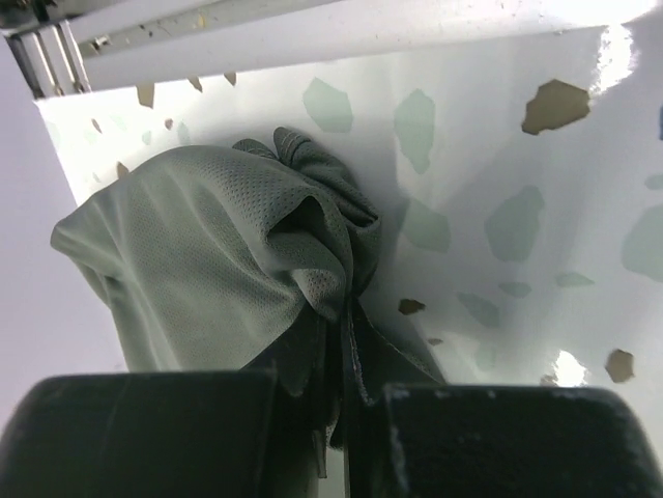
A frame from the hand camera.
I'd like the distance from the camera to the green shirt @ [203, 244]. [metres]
0.156 metres.
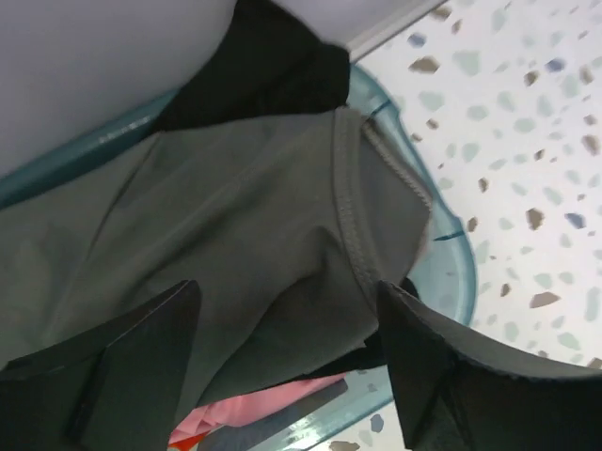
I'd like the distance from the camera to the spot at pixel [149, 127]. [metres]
0.249 metres.
